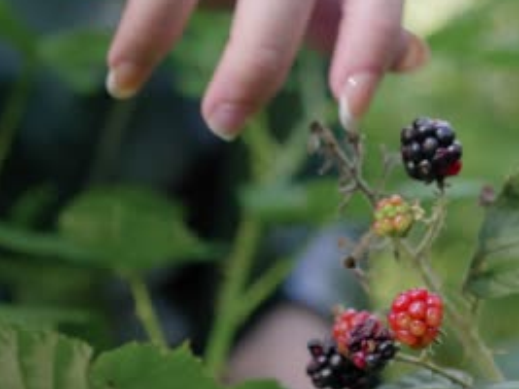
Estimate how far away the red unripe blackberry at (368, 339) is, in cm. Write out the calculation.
Endpoints: (339, 314), (386, 364)
True span ≈ 2.9 cm
Span in the image = sqrt((386 - 339)^2 + (364 - 314)^2) = 69 px
Focal length ≈ 1090 px
Distance from the camera = focal length * true span / span in the image = 1090 * 2.9 / 69 = 45.8 cm
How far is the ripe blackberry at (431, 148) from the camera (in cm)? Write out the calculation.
Endpoints: (438, 118), (438, 186)
True span ≈ 2.9 cm
Span in the image = 186 - 118 = 68 px
Distance from the camera = focal length * true span / span in the image = 1090 * 2.9 / 68 = 46.5 cm
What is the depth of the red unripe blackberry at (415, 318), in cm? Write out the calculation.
Endpoints: (416, 287), (416, 349)
True span ≈ 2.6 cm
Span in the image = 349 - 287 = 62 px
Distance from the camera = focal length * true span / span in the image = 1090 * 2.6 / 62 = 45.7 cm
